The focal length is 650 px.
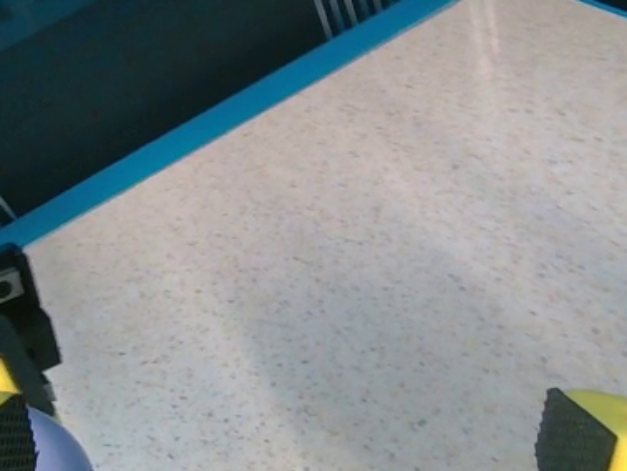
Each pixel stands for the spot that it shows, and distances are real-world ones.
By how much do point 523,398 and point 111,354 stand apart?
0.315 metres

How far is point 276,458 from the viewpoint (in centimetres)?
43.0

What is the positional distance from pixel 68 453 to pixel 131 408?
0.382 meters

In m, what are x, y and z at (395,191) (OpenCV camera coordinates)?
(0.070, -0.039, 0.566)

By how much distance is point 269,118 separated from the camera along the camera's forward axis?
69.7 centimetres

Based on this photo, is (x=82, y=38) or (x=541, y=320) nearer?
(x=541, y=320)

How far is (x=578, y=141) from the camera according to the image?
545mm

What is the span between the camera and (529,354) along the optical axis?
1.414 feet

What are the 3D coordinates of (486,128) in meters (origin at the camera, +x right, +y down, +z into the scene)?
(0.155, -0.097, 0.588)

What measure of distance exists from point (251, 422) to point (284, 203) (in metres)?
0.213

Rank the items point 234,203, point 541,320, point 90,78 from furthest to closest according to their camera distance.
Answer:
point 90,78, point 234,203, point 541,320

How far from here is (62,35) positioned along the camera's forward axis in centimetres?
63.8

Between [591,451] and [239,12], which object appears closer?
[591,451]

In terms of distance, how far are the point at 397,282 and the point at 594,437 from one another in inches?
16.41

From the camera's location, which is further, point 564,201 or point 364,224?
point 364,224

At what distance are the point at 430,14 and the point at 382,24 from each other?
0.191ft

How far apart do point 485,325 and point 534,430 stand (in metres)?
0.078

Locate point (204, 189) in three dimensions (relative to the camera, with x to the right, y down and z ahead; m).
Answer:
(-0.109, -0.046, 0.645)

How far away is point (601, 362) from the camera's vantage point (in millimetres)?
414

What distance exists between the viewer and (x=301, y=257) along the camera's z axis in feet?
1.783

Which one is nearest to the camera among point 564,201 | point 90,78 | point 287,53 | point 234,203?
point 564,201

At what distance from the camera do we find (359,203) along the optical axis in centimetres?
56.9

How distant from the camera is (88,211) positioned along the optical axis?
68.5cm
